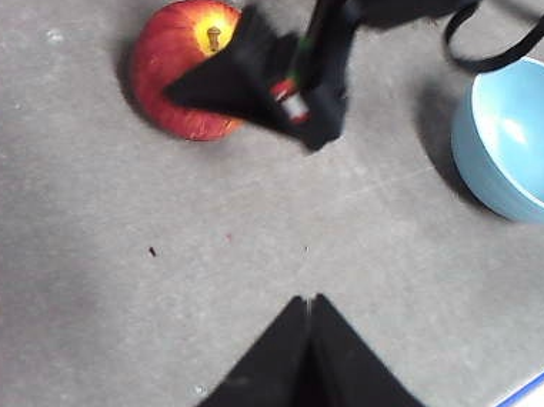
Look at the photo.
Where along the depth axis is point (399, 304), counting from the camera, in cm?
Approximately 38.8 cm.
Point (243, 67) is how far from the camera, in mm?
Approximately 290 mm.
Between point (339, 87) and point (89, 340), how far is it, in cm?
Best guess: 16.7 cm.
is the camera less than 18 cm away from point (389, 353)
no
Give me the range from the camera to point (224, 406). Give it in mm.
I'd say 86 mm.
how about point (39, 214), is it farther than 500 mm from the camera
no
